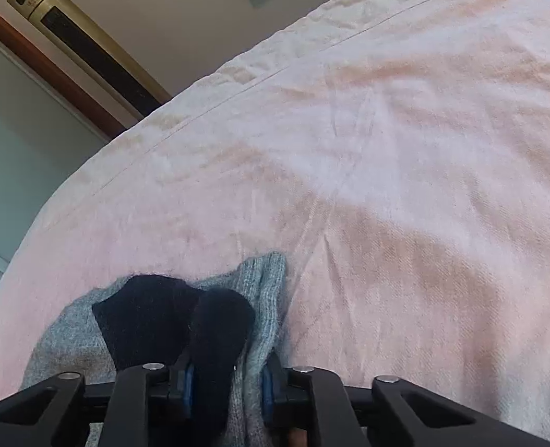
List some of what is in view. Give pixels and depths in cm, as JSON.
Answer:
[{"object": "gold tower fan", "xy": [83, 37], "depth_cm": 94.3}]

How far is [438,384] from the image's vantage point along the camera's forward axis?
10.3cm

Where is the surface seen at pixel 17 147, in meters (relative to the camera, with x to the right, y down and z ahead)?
(-0.809, -0.265, 1.030)

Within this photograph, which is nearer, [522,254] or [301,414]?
[301,414]

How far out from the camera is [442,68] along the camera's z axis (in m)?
0.199

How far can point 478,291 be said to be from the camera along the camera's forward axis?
0.112m

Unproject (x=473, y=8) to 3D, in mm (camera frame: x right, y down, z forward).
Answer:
(143, -154, 219)

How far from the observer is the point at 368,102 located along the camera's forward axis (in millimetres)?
223

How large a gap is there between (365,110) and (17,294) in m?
0.489

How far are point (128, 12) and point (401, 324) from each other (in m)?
1.313

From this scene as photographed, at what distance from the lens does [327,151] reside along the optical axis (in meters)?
0.217

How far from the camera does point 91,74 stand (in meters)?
1.023

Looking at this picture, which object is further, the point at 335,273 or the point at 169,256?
the point at 169,256

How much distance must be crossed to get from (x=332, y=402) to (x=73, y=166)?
1.363 metres

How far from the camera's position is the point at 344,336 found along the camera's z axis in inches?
5.37

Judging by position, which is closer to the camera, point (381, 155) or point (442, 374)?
point (442, 374)

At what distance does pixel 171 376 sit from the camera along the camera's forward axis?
0.303 feet

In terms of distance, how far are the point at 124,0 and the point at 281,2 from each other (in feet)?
1.644
